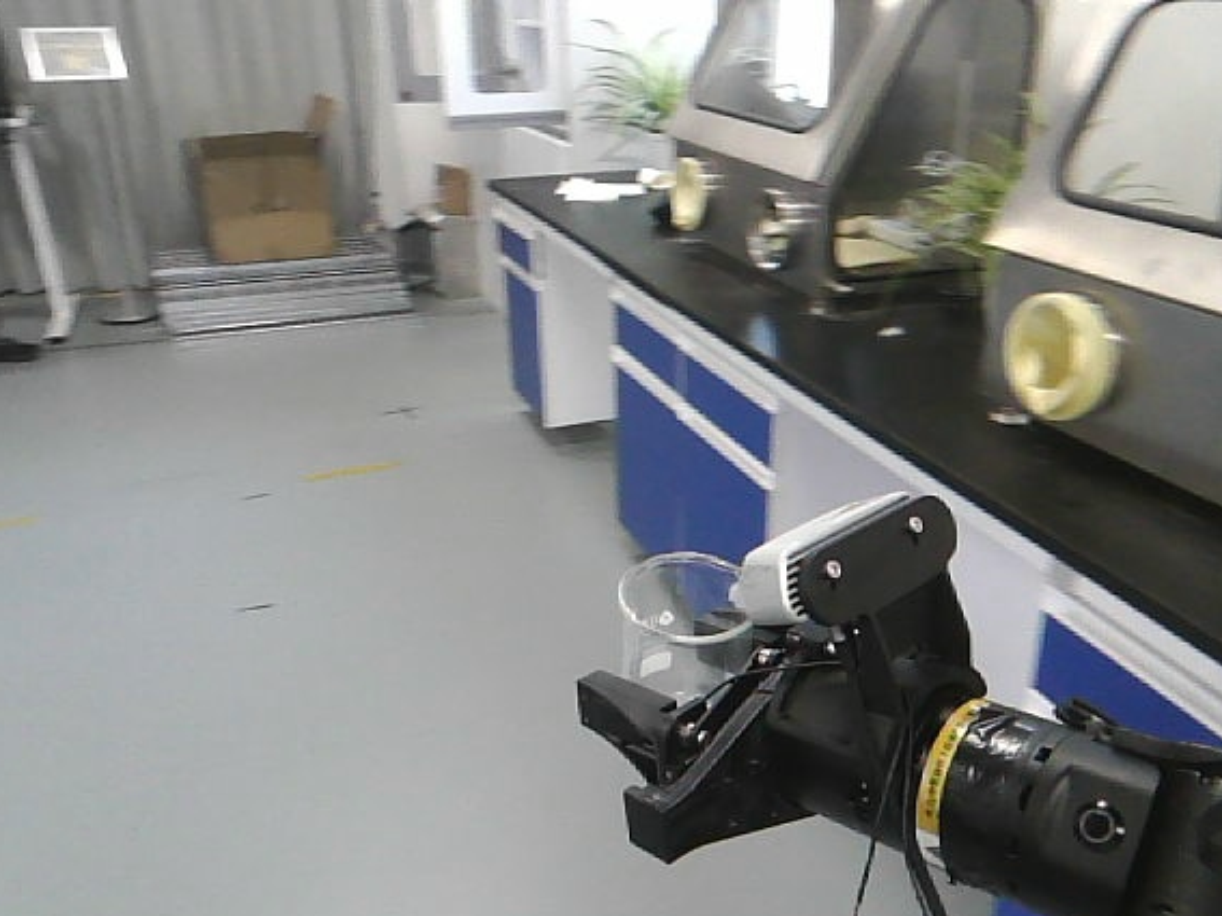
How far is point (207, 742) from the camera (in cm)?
210.5
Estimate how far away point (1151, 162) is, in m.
1.806
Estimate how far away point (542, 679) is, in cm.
217.2
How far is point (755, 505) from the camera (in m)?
1.875
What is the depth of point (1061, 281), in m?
1.253
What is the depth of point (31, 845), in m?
1.851
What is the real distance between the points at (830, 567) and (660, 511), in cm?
189.6
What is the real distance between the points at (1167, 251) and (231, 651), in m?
1.986
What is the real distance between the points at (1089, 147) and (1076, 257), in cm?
78.5
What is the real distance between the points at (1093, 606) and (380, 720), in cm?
140.6
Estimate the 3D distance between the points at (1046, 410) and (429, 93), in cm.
249.3
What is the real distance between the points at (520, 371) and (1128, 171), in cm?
178.3
